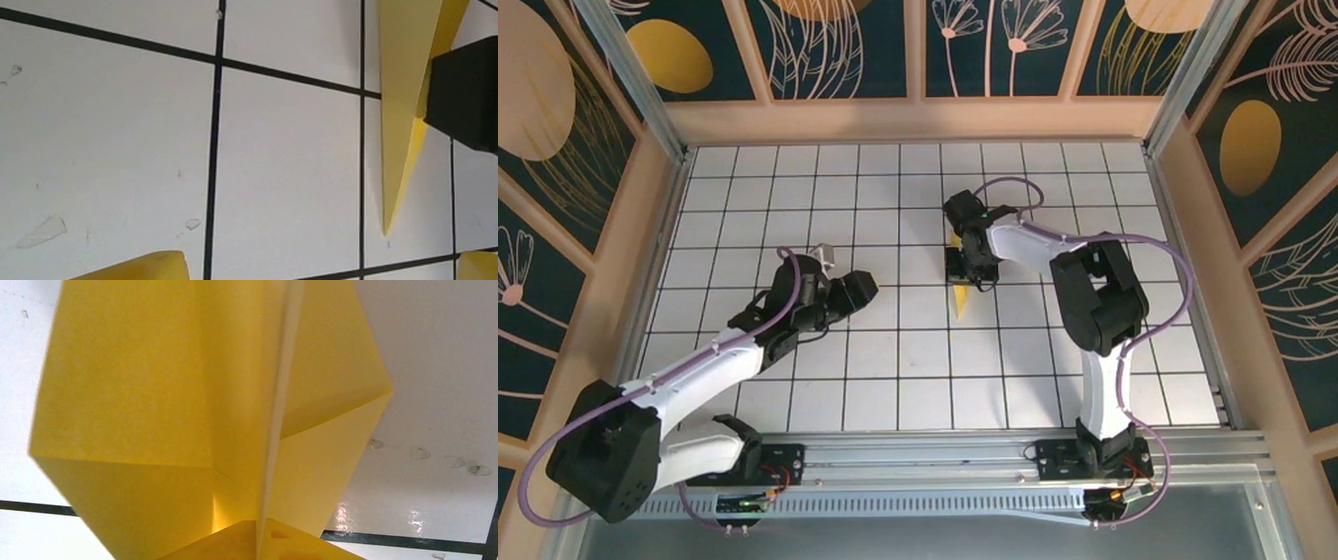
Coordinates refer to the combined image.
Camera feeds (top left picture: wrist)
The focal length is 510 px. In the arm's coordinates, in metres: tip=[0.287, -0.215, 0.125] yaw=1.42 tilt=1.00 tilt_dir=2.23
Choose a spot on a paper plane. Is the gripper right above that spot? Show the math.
Paper plane: pixel (408, 26)
Where the gripper would land: (71, 235)
Error right in the image ≈ 0.169 m
Error up in the image ≈ 0.109 m
Image right, in the arm's axes = (cos(yaw), sin(yaw)) = (cos(1.42), sin(1.42)) = (0.150, 0.989)
Image up, in the arm's axes = (-sin(yaw), cos(yaw)) = (-0.989, 0.150)
Move = error right × image right + error up × image up = 0.169 × (0.150, 0.989) + 0.109 × (-0.989, 0.150) = (-0.082, 0.183) m
Target = tip + move = (0.287, -0.215) + (-0.082, 0.183) = (0.205, -0.032) m
Distance to move = √((-0.082)² + 0.183²) = 0.201 m
Lined up (within 0.02 m)? 0.201 ≥ 0.02, so no
